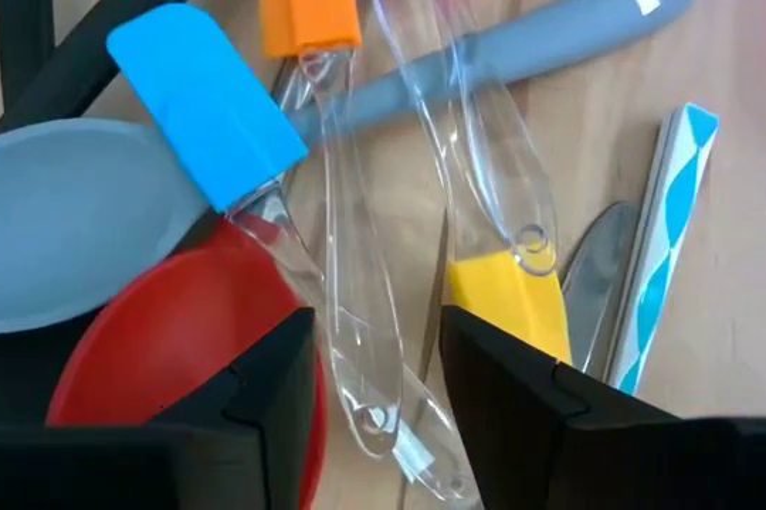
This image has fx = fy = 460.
> For a grab at the centre of this view, which way would the grab be too far relative to the red spoon at 182,347, right or left?
Right
> A lid slides in horizontally and hides the red spoon at 182,347 only after hiding the grey spoon at 26,213. From which side of the image does it enter: left or right?
Left
